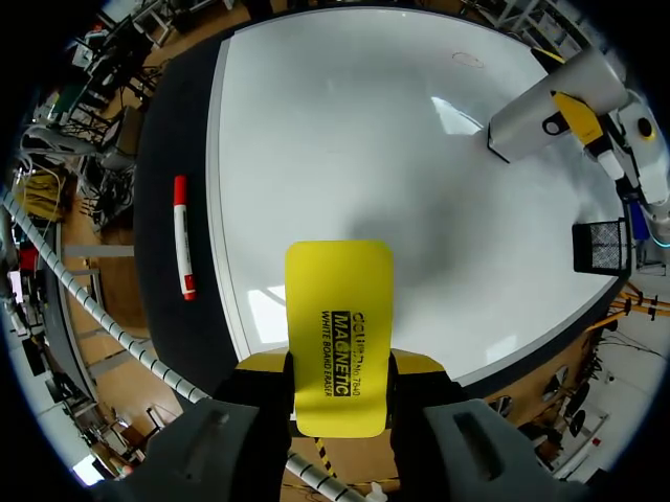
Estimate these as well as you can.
The distance from the camera to the yellow eraser near (337,303) is 3.6 in.
The distance from the camera to pixel (310,343) is 3.6 in.
The distance from the camera to pixel (259,310) is 7.8 in.
The distance from the camera to pixel (233,146) is 7.7 in.
The distance from the camera to pixel (476,227) is 7.5 in.
